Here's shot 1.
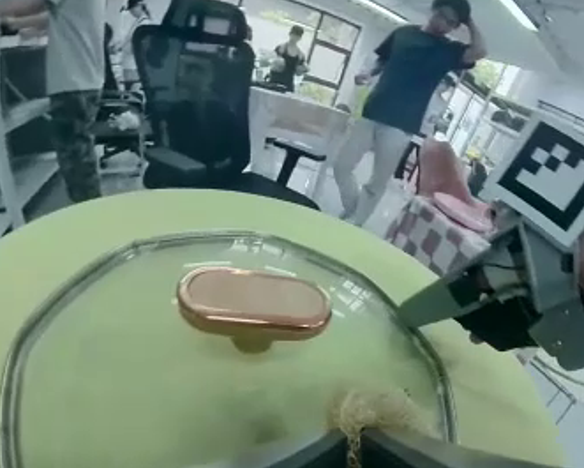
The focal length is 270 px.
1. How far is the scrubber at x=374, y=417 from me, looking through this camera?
9.6 centimeters.
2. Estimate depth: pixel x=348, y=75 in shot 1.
507.0 centimeters.
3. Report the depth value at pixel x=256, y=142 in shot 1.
169.5 centimeters.
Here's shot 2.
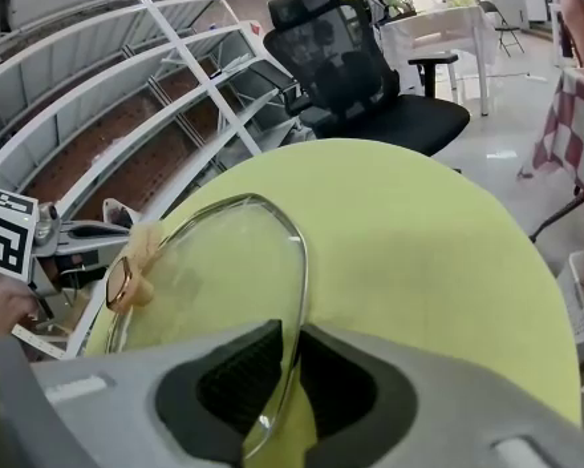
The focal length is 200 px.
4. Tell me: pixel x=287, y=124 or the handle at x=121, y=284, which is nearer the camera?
The handle at x=121, y=284.
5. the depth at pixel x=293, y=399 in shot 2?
9.6 centimeters.
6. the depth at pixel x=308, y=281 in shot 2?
13.5 centimeters.
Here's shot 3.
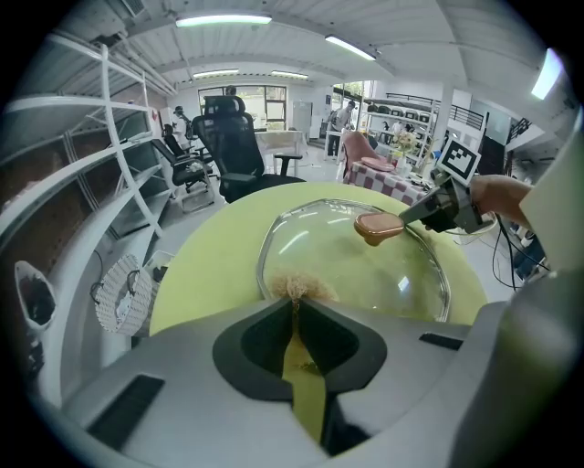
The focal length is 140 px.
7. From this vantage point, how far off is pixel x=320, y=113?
428.2 centimeters.
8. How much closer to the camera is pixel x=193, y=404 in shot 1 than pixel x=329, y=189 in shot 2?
5.0 centimeters.
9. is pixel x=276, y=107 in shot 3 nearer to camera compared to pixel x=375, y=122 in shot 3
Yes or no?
No.
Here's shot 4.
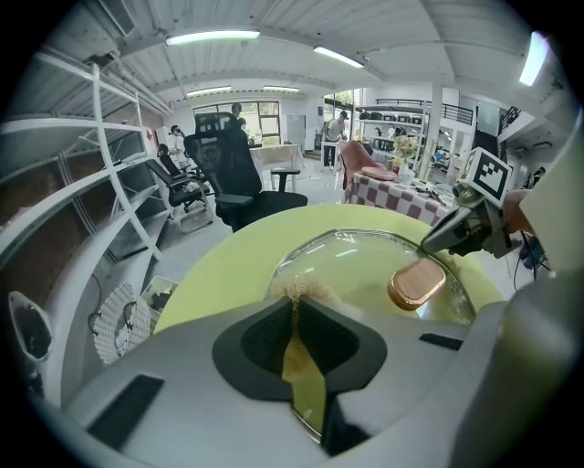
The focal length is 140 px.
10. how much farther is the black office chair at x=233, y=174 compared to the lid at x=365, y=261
72.7 centimeters.
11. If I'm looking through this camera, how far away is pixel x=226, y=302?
15.1 centimeters.
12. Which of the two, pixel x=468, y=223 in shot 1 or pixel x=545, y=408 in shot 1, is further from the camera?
Pixel x=468, y=223 in shot 1.
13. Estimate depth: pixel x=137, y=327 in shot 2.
18.9 centimeters.
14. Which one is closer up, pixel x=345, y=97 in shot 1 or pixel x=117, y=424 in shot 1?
Pixel x=117, y=424 in shot 1.
